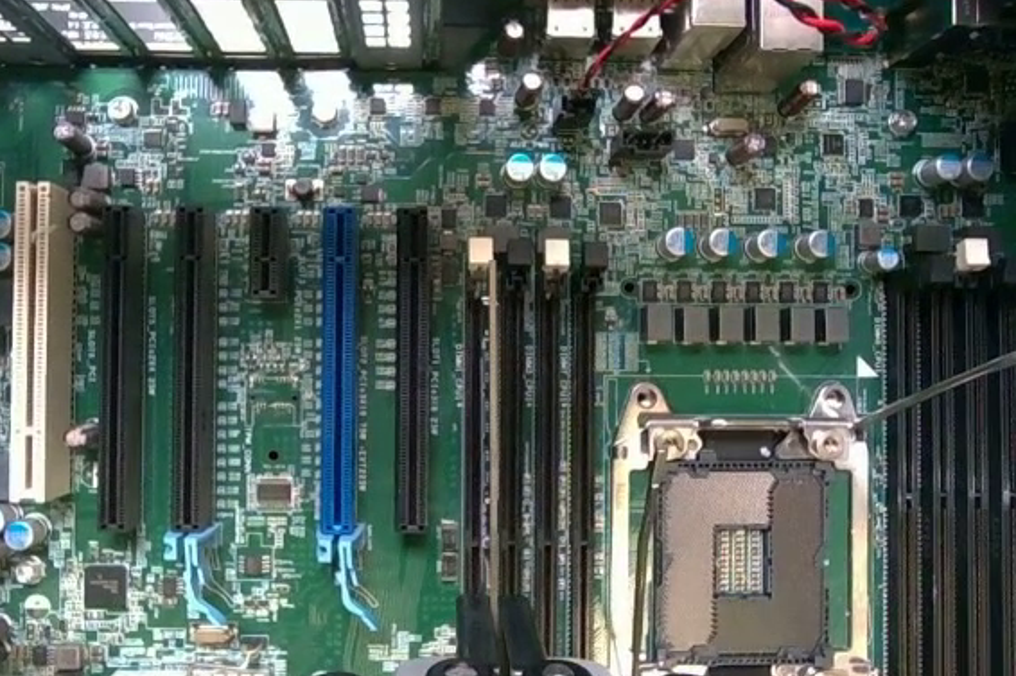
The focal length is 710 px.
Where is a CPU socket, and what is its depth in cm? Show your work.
Pixel: (742, 544)
Edges: (738, 662), (743, 463)
Span in pixels = √((743 − 738)² + (662 − 463)²) = 199 px
Physical span ≈ 5.8 cm
Distance from the camera = focal length × physical span / span in pixels = 710 × 5.8 / 199 = 20.7 cm
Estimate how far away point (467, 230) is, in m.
0.206
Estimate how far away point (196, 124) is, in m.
0.205
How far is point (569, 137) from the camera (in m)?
0.207
